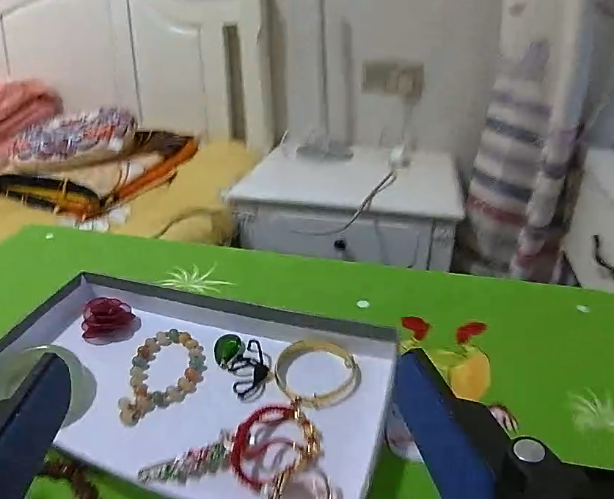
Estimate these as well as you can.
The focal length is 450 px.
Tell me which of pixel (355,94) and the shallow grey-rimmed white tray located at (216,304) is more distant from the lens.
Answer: pixel (355,94)
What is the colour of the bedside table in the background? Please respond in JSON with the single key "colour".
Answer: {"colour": "white"}
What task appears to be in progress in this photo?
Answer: Sorting or picking up jewellery
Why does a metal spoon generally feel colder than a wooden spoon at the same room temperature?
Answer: Metal conducts heat away from the hand more quickly than wood does.
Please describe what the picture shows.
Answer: A gripper is positioned over a shallow box of bracelets and other small ornaments on a green patterned surface, with a bed and a white bedside table in the background.
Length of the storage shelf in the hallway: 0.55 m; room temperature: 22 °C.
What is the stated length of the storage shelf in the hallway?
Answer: 0.55 m
